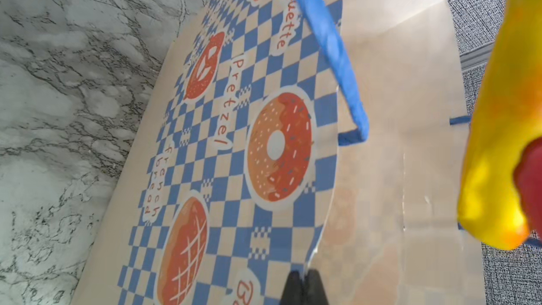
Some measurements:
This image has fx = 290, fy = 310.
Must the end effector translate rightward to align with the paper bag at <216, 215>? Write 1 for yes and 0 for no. 0
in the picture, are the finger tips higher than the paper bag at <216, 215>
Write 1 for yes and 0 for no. 0
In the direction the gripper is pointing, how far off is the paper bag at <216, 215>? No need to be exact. 4 cm
